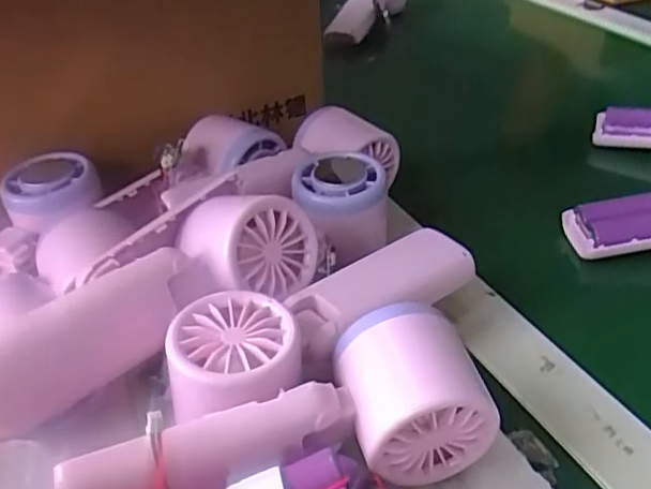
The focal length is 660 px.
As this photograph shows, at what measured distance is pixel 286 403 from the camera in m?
0.250

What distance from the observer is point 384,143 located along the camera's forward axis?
17.05 inches

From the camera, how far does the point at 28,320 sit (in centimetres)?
26.8

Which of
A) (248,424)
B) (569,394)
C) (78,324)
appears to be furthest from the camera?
(569,394)

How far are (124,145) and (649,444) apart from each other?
0.452 m

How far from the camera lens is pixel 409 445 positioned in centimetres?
25.3

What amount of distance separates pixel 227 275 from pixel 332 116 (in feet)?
0.586

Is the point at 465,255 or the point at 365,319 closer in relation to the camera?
the point at 365,319

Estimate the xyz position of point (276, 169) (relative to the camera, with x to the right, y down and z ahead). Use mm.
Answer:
(-30, -45, 399)

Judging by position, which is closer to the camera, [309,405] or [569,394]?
[309,405]

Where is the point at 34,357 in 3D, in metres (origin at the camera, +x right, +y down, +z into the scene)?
(-0.117, 0.046, 0.265)

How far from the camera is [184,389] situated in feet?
0.819

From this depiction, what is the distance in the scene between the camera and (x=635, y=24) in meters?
0.828

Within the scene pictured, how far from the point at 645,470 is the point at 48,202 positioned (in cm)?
33.8

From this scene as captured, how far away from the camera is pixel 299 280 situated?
33.0 cm

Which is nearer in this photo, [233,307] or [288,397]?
[288,397]

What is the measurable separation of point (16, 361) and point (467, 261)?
215 mm

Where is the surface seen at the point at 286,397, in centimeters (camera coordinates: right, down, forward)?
(-1.5, 5.8, 25.2)

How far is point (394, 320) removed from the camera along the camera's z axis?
0.883 ft

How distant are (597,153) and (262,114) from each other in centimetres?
27.2

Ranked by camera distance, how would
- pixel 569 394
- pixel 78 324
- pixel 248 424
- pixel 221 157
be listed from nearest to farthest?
pixel 248 424 → pixel 78 324 → pixel 569 394 → pixel 221 157

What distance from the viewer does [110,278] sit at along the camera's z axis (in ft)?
0.943
